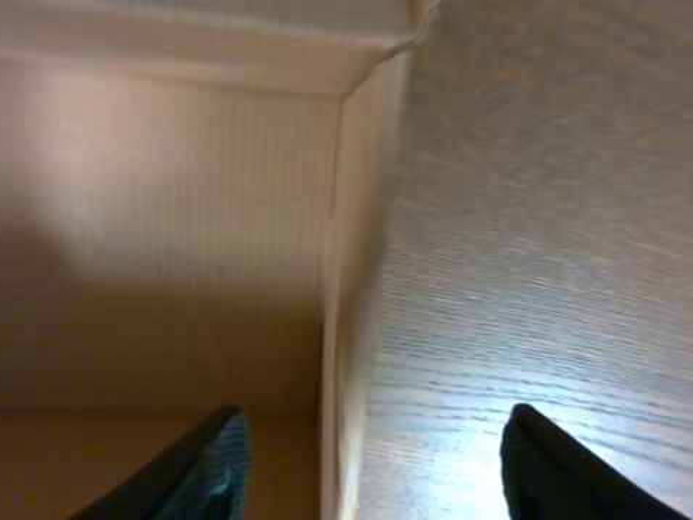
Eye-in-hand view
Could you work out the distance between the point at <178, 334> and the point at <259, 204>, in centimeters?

6.2 centimeters

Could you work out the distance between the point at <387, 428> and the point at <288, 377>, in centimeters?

5.1 centimeters

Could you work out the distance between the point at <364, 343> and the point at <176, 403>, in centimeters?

8.2 centimeters

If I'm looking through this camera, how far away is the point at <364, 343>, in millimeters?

197 millimeters

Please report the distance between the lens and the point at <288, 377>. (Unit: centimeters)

19.9 centimeters

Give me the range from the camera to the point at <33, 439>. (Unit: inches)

7.3 inches

